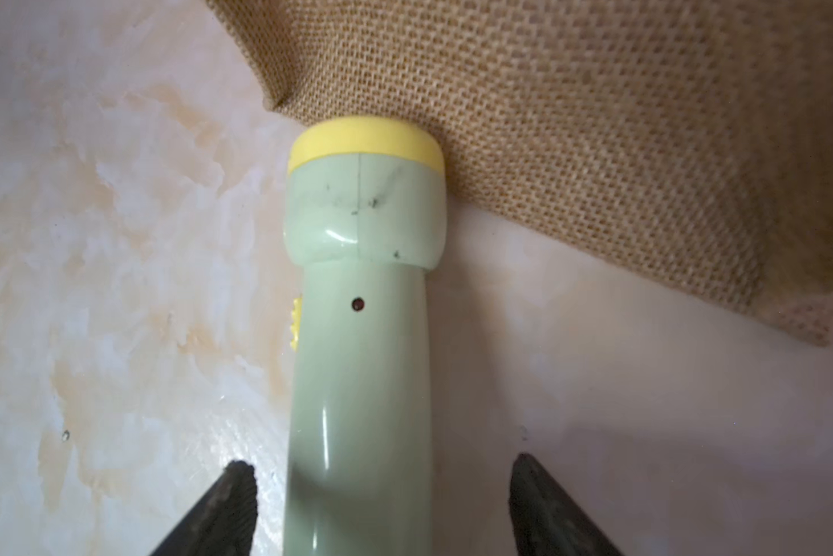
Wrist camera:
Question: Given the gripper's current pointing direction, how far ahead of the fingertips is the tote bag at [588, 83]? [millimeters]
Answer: 29 mm

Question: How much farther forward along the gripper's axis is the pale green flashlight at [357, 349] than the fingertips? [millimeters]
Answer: 10 mm

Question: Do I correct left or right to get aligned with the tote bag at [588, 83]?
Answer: Right

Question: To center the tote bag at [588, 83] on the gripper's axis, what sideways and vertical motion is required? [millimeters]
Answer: 44 mm to the right and 83 mm up

